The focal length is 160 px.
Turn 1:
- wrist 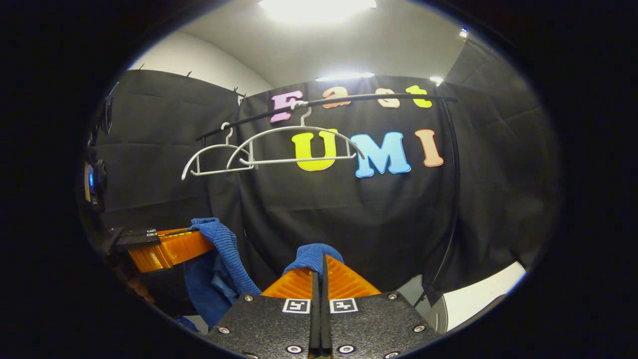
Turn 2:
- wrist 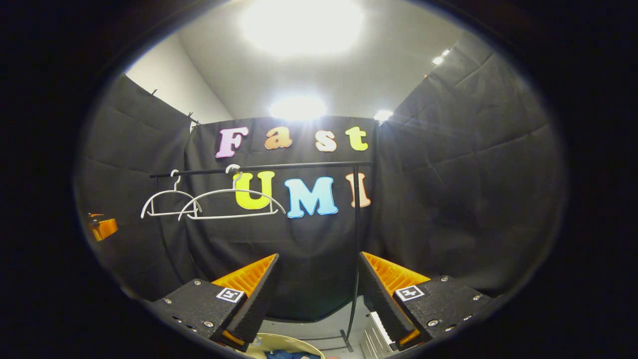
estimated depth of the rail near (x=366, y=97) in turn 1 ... 334 millimetres
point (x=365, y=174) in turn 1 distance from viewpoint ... 953 millimetres
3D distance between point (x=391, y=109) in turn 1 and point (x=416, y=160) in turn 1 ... 448 millimetres
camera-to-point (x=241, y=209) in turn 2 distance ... 1030 millimetres
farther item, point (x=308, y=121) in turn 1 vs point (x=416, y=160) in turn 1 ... point (x=308, y=121) in turn 1
